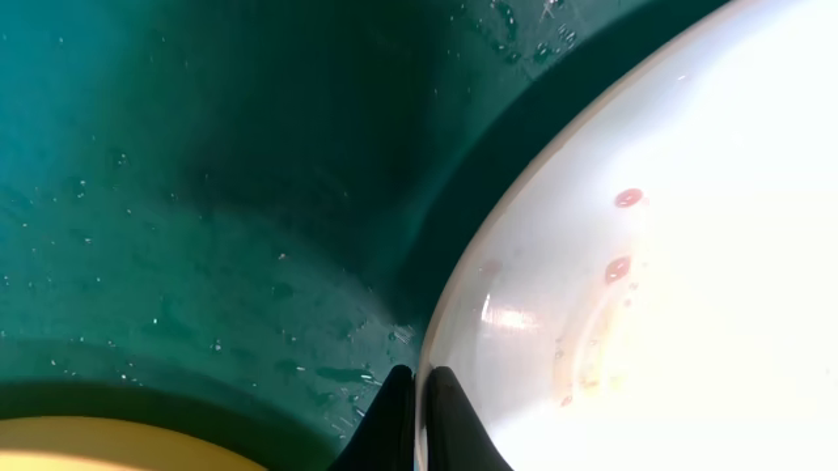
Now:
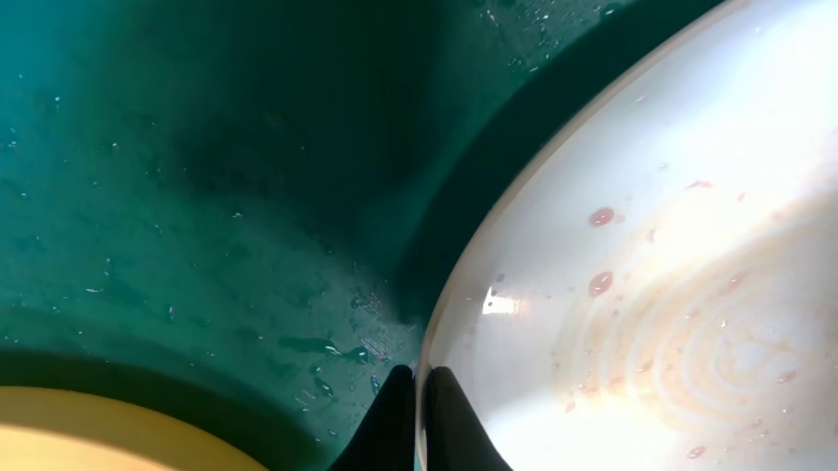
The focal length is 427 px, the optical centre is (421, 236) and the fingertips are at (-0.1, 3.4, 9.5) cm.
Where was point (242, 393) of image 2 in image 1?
[283, 420]
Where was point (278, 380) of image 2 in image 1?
[317, 408]
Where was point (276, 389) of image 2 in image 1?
[315, 417]
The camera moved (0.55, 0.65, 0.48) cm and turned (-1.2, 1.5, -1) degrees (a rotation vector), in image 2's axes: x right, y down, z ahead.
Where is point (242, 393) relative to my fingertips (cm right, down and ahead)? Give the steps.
Same point in image 1: (283, 420)
Lens distortion: small
Without the rotation = (283, 420) rotated by (1.2, -1.5, 1) degrees = (269, 409)
Shift in x = 269 − 242 = 27 px
Pixels from centre = 269 − 421 = -152 px
Depth = (focal length × move right − pixels from centre × move ahead) / shift = (427 × 0.55 − (-152) × 0.48) / 27 = (234.85 − (-72.96)) / 27 = 307.81 / 27 = 11.4 cm
Right of the camera = (x − centre x) × depth / focal length = (242 − 421) × 11.4 / 427 = -4.8 cm
Down from the camera = (y − centre y) × depth / focal length = (393 − 236) × 11.4 / 427 = 4.2 cm
Offset = (right, down, depth) − fingertips = (-4.8, 4.2, 11.4) − (-0.1, 3.4, 9.5) = (-4.7, 0.8, 1.9) cm
Would the fingertips close on that exact spot? maybe
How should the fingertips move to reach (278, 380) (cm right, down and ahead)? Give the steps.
Same point in image 1: (317, 408)
Lens distortion: small
Without the rotation = (317, 408) rotated by (1.2, -1.5, 1) degrees = (303, 397)
Shift in x = 303 − 278 = 25 px
Pixels from centre = 303 − 421 = -118 px
Depth = (focal length × move right − pixels from centre × move ahead) / shift = (427 × 0.55 − (-118) × 0.48) / 25 = (234.85 − (-56.64)) / 25 = 291.49 / 25 = 11.7 cm
Right of the camera = (x − centre x) × depth / focal length = (278 − 421) × 11.7 / 427 = -3.9 cm
Down from the camera = (y − centre y) × depth / focal length = (380 − 236) × 11.7 / 427 = 3.9 cm
Offset = (right, down, depth) − fingertips = (-3.9, 3.9, 11.7) − (-0.1, 3.4, 9.5) = (-3.8, 0.5, 2.2) cm
Would the fingertips close on that exact spot? no
